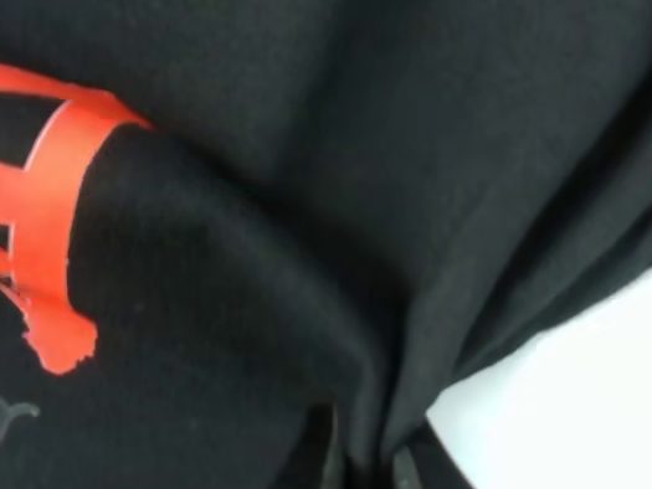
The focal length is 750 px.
> The point at (540,472) is how far from the camera (cm)?
Around 16.0 cm
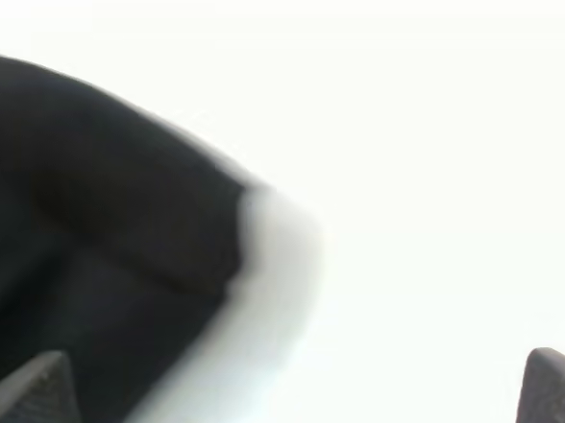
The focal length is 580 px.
> The point at (510,211) is how far from the camera (cm)?
Around 24.3 cm
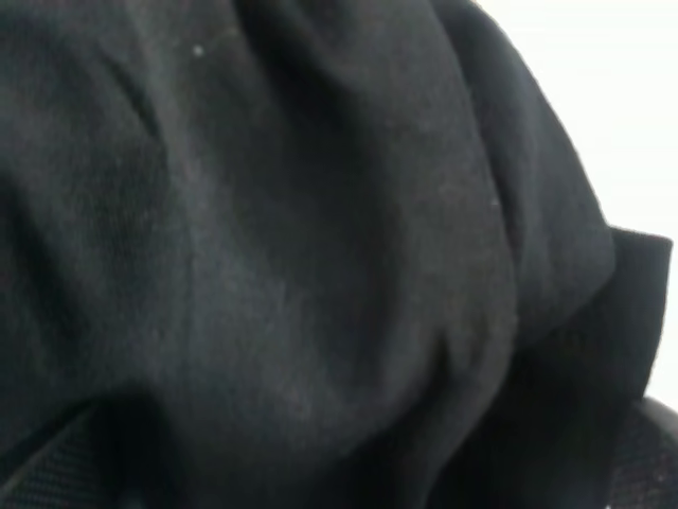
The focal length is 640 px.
> The point at (632,218) is how far from the camera (cm)?
Around 14.6 cm
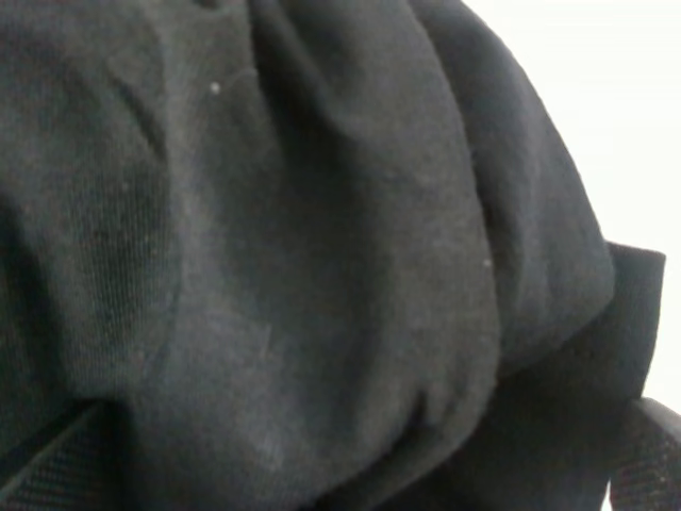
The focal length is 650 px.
> The point at (661,77) is how far from the camera (cm)?
Around 13.3 cm
